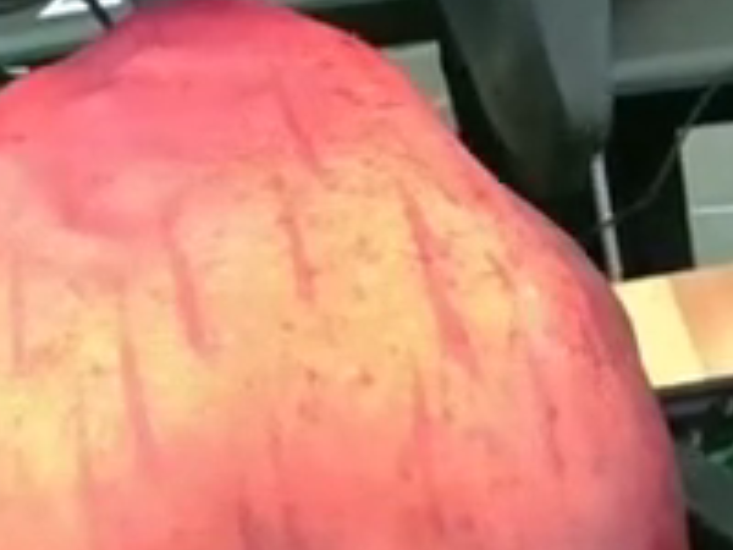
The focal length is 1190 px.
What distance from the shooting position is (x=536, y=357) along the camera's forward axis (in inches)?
3.03

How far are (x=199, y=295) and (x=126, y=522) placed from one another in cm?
1.5

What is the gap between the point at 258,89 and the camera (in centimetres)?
9.3

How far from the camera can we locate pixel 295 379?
0.237 feet

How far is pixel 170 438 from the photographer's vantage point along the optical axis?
70mm

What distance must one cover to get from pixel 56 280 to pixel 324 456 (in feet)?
0.071

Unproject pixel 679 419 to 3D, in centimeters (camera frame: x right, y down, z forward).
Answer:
(12.6, 6.0, 52.9)

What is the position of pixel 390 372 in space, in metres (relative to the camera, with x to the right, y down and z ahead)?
(0.001, 0.006, 0.073)

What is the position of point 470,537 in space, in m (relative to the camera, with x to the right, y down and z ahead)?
(0.006, 0.015, 0.071)

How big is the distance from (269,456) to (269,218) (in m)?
0.017

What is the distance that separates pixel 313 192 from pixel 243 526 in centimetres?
2.4

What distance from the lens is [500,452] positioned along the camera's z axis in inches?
2.86

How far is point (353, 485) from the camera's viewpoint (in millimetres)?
70

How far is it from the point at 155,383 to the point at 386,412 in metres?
0.014

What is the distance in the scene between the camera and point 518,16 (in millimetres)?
126

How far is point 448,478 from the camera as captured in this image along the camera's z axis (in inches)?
2.81

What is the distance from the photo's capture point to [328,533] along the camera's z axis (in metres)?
0.069
